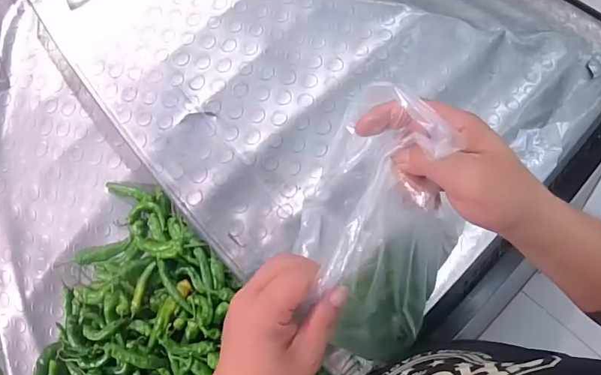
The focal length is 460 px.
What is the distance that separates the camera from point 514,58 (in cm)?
67.7

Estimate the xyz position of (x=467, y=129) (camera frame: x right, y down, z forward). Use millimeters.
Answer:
(114, -41, 304)

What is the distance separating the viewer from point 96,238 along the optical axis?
0.605 meters

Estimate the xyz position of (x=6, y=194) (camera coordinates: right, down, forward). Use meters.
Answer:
(-0.450, 0.004, 0.595)

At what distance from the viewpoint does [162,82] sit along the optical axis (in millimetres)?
635

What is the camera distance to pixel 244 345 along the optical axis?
1.121ft

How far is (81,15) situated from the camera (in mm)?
633

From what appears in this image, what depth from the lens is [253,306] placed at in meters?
0.341

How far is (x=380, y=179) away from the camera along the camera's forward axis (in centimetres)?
33.6

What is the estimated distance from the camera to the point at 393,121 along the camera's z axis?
1.052ft

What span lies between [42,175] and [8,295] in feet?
0.596

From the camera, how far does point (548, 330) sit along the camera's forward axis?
4.381 ft

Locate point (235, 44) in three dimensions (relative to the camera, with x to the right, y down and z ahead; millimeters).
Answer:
(-100, -207, 653)
